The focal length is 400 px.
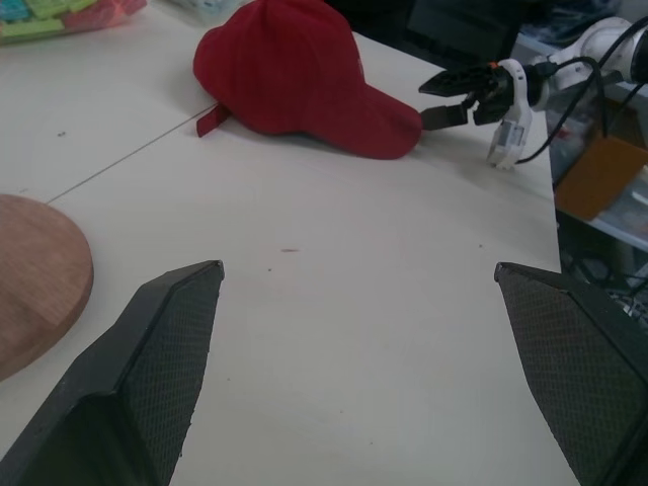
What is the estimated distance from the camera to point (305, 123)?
405 millimetres

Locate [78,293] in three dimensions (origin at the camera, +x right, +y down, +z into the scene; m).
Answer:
(-0.141, 0.028, 0.228)

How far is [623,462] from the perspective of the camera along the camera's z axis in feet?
0.209

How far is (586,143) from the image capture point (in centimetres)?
114.0

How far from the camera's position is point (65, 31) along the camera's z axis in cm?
44.9

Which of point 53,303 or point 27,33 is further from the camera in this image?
point 27,33

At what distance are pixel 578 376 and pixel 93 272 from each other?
258 millimetres

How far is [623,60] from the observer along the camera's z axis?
0.404 meters

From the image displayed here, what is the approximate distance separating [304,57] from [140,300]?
359 millimetres

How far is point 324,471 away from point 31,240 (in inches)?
8.67

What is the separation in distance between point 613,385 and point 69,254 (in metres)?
0.273

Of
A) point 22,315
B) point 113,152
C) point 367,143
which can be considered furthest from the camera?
point 367,143

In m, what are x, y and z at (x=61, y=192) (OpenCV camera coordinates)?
(-0.191, -0.038, 0.290)

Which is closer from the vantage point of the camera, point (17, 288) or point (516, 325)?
point (516, 325)

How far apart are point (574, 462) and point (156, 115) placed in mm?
418

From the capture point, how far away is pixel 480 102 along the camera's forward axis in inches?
17.80

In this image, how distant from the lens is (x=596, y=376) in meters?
0.064

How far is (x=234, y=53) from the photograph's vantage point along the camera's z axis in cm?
38.0

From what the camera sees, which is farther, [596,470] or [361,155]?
[361,155]

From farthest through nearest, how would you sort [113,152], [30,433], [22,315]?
[113,152] > [22,315] > [30,433]

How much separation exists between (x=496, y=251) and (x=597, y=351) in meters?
0.326

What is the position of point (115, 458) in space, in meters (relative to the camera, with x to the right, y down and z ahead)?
(-0.031, 0.032, 0.059)

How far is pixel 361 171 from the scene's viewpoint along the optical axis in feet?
1.340
